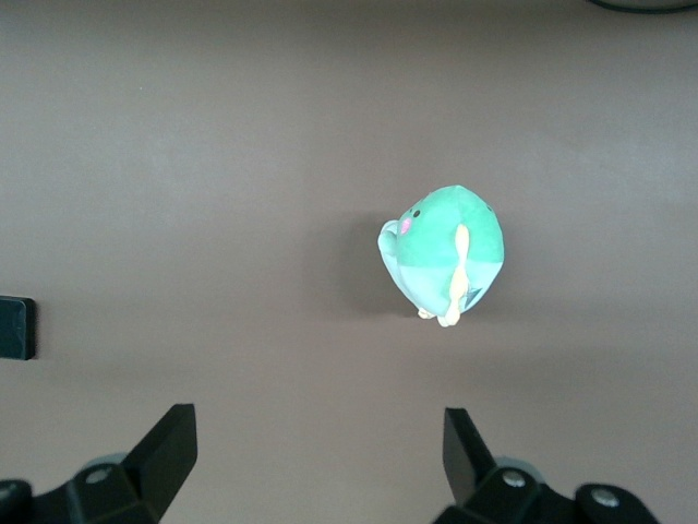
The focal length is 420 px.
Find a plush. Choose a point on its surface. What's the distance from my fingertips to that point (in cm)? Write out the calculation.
Where the fingertips would meet: pixel (323, 417), depth ~ 16.4 cm
Plush: pixel (442, 253), depth ~ 38.5 cm
Forward = object depth - fingertip depth = 38.5 - 16.4 = 22.1 cm
Right of the fingertips ~ 9.3 cm
Down from the fingertips ~ -6.9 cm
Straight-line distance = sqrt(forward**2 + right**2 + down**2) = sqrt(22.1**2 + 9.3**2 + (-6.9)**2) = 25.0 cm
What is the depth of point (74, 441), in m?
0.592
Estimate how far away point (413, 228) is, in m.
0.404
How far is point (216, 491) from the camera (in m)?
0.594
